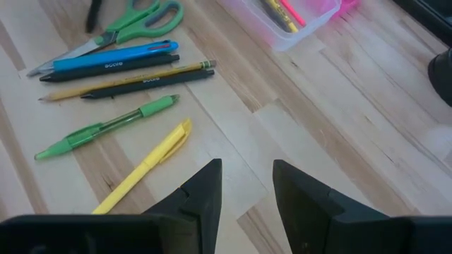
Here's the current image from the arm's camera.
If the green pen at column 83, row 136 and the pink pen at column 294, row 13 were towed in a line straight toward the camera, would the green pen at column 83, row 136 be in front? Answer: yes
Sweeping the pink pen at column 294, row 13 farther from the green pen at column 83, row 136: fingers go on which side of the pink pen at column 294, row 13, left or right, in the camera view? Answer: left
Which way should the green pen at column 83, row 136 slide to reach the nearer side edge of the photo, left or right? Answer: left
Which side of the black pen at column 124, row 65 do I nudge, right or left, so it ends up closer to the middle of the image? Answer: left
A rope from the camera is just long enough to reach the yellow pen at column 174, row 140. Would it reach the pink pen at column 294, row 13 too? Answer: no
In the camera's view, which direction should the gripper travel to get farther from the pink pen at column 294, row 13, right or left? Answer: left
